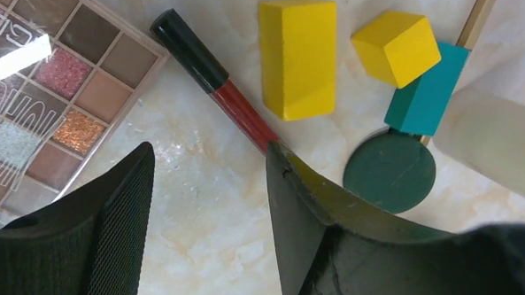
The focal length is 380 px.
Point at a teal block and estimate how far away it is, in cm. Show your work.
Position in the image: (420, 99)
Opposite edges: (406, 132), (445, 42)
Apparent size = sqrt((445 - 406)^2 + (132 - 42)^2) = 98 px
Physical size: about 5.0 cm
Depth = focal length * physical size / apparent size = 380 * 5.0 / 98 = 19.4 cm
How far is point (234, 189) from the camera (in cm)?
20.4
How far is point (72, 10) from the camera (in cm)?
15.1
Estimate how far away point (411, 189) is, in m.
0.219
